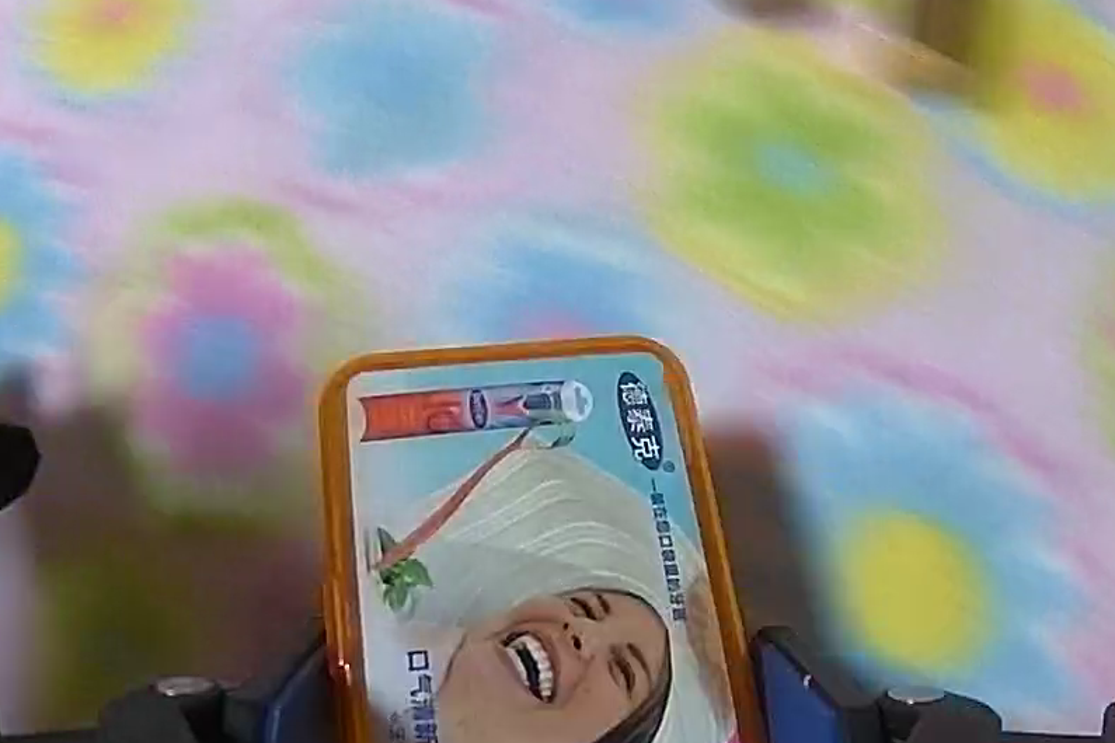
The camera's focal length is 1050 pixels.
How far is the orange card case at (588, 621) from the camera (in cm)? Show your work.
Physical size: about 5.0 cm
Edges: (331, 650), (733, 605)
Size in pixels = sqrt((733 - 331)^2 + (650 - 605)^2) = 405 px
Distance = focal length * physical size / size in pixels = 1050 * 5.0 / 405 = 13.0 cm
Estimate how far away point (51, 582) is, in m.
0.221
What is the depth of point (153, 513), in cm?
22.0
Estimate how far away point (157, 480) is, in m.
0.222
